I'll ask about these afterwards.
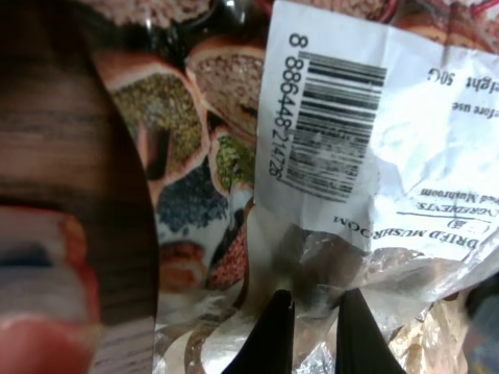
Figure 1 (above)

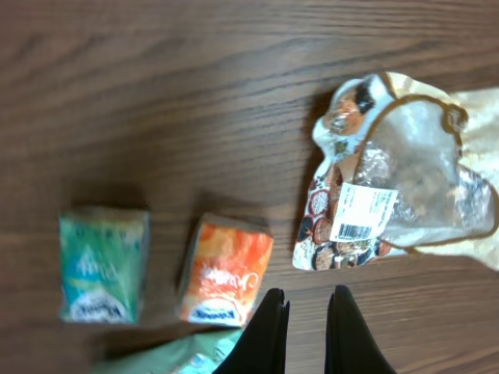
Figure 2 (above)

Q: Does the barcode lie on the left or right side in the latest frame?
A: Right
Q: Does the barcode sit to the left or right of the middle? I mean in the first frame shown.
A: Right
